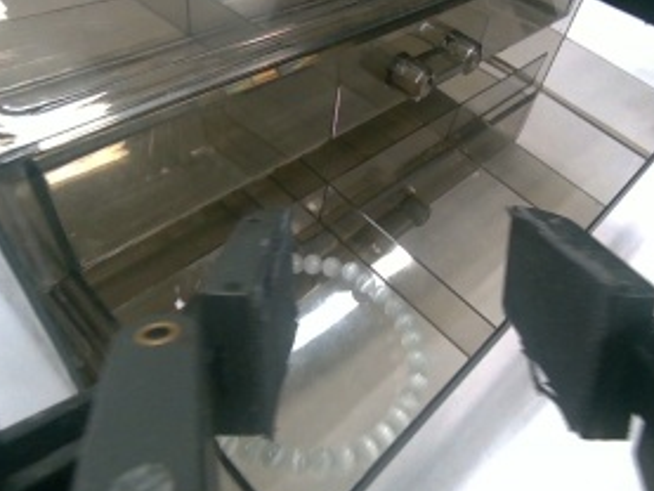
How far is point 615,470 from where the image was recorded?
16.2 centimetres

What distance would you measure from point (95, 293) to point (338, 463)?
9.0 cm

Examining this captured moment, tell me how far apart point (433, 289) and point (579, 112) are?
0.11 m

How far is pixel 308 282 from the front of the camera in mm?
196

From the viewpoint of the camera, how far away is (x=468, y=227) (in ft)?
0.73

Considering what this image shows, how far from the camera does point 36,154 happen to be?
82 millimetres

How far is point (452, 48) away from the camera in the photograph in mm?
152

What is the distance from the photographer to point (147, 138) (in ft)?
0.31

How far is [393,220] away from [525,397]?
88 mm

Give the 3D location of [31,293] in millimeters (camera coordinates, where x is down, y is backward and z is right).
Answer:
(9, -97, -55)

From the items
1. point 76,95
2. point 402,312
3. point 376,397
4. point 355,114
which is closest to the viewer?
point 76,95

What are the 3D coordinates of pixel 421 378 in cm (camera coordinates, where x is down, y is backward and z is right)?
(4.6, -17.6, 3.3)

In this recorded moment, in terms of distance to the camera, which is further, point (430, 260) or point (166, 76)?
point (430, 260)

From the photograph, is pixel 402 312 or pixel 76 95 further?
pixel 402 312

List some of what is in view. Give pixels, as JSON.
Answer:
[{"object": "pearl bracelet", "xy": [386, 345]}]

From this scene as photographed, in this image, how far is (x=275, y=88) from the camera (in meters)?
0.11

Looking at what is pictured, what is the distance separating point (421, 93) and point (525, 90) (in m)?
0.11

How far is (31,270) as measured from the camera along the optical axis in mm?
94
